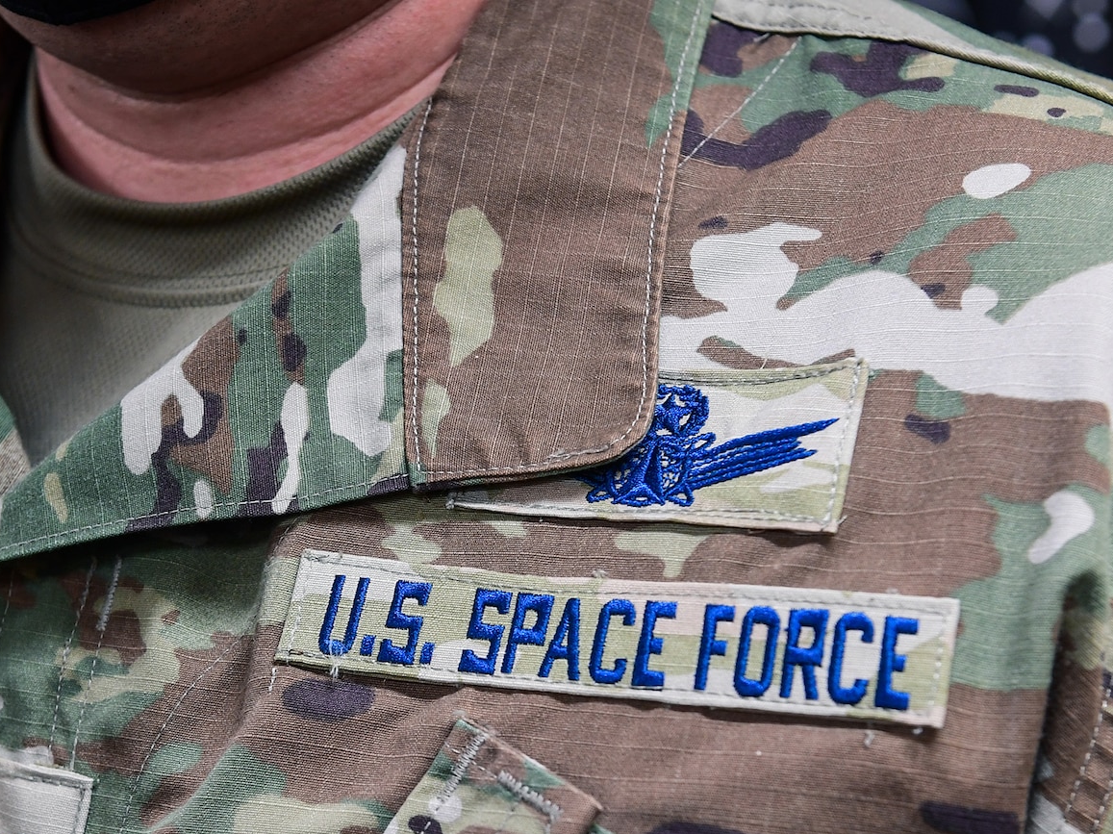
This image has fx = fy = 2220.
the u.s. space force tape at 628,640 length:
12 centimetres.
the u.s. space force tape at 628,640 range from camera:
41 centimetres.
